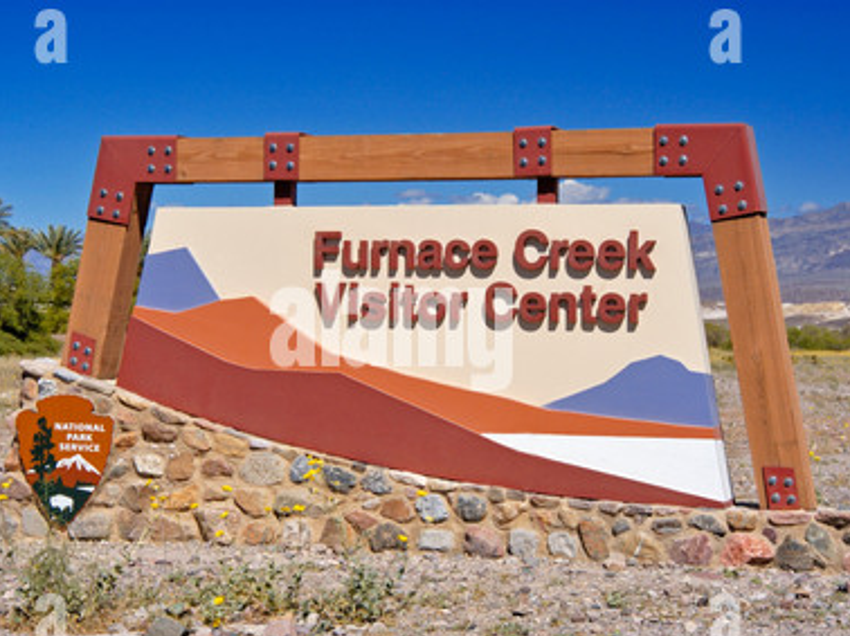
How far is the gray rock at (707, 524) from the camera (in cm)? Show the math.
Endpoints: (688, 516), (727, 529)
True size ≈ 28.6 cm
Apparent size = √((727 - 688)² + (529 - 516)²) = 41 px
Focal length ≈ 1030 px
Distance from the camera = focal length · true size / apparent size = 1030 · 28.6 / 41 = 718.5 cm
